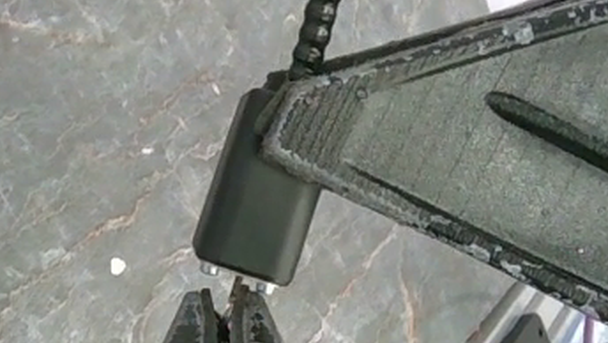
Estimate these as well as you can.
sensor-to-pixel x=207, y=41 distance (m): 0.38
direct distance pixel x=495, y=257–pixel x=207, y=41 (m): 0.28
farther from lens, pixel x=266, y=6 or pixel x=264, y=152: pixel x=266, y=6
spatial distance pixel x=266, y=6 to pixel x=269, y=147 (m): 0.31
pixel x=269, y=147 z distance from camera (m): 0.12
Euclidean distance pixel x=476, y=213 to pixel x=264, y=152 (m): 0.04
